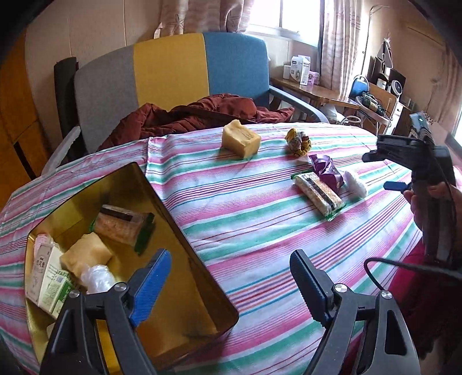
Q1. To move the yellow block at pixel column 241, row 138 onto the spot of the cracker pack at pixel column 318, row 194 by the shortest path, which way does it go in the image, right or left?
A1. Right.

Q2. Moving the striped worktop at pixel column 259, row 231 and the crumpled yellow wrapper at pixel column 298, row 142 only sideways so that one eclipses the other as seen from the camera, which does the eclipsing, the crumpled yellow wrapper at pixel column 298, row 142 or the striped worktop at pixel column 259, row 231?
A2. The striped worktop.

